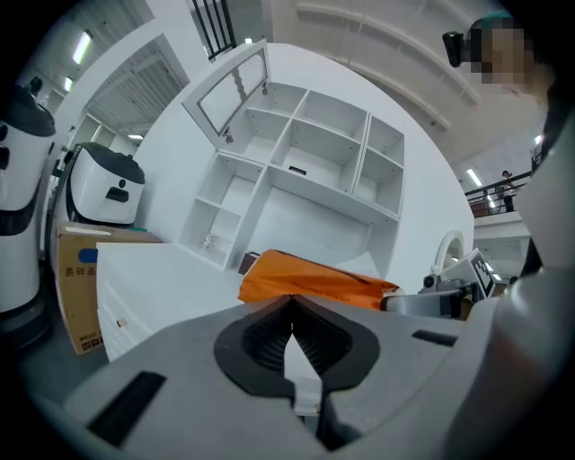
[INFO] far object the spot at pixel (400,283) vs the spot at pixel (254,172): spot at pixel (400,283)
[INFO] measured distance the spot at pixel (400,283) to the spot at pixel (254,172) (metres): 1.22
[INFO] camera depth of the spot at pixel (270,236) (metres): 0.80
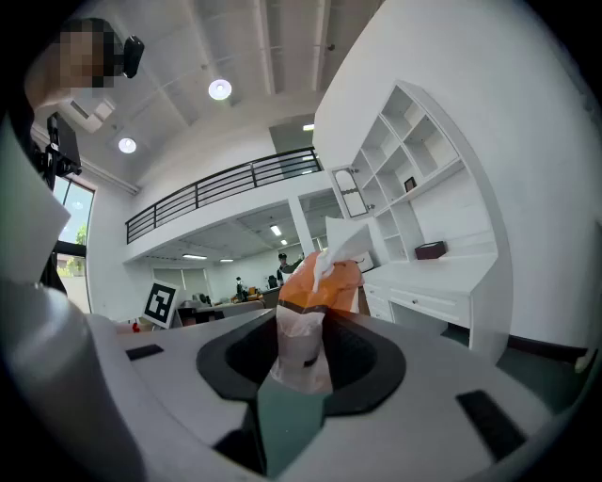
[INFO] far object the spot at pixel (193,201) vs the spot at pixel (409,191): spot at pixel (193,201)
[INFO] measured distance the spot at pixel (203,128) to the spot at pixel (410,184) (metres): 4.59
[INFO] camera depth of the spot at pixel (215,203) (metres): 2.78
